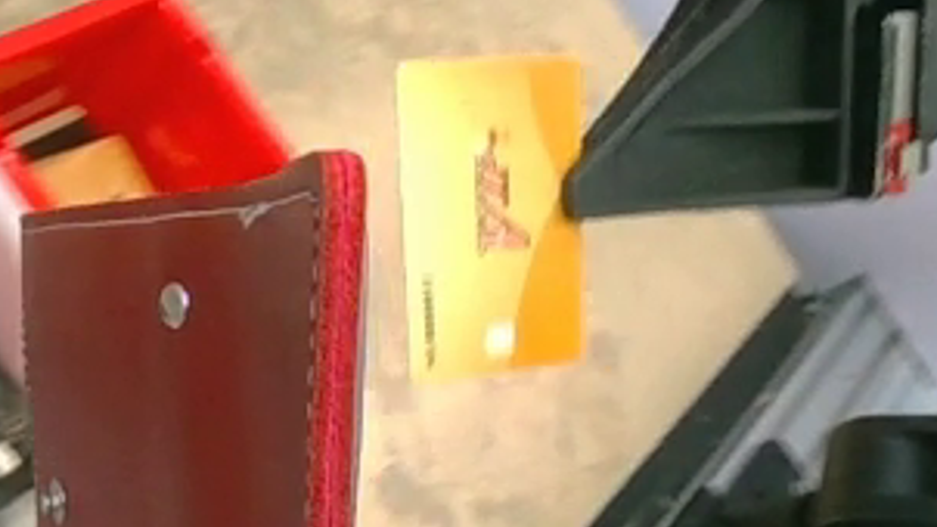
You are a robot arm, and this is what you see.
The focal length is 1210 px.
Q: Give me the longest visible dimension of the tan credit card at x=488, y=128. In cm, please. Round it. Leave out the unit.
A: 8
Q: Say the depth of the tan credit card at x=488, y=128. In cm, please. Round it. Leave out the unit.
A: 32
